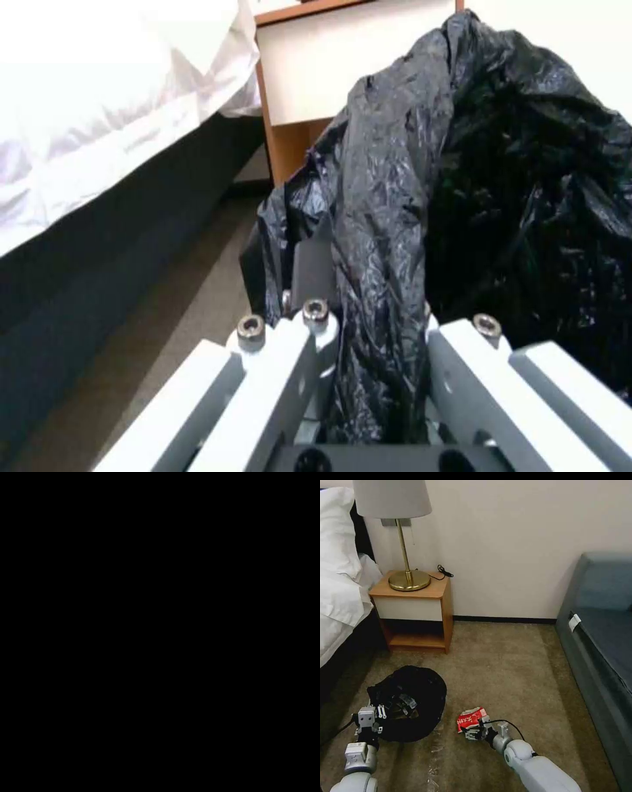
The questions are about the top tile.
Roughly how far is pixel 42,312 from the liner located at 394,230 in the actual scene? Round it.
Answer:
Approx. 16 inches.
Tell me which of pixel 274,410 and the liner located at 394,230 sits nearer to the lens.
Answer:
Pixel 274,410.
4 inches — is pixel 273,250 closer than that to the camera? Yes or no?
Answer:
No.
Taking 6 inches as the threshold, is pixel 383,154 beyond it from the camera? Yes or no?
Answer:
No.
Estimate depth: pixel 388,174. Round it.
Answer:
Approx. 4 inches.
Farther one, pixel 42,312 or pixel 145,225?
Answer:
Pixel 145,225.
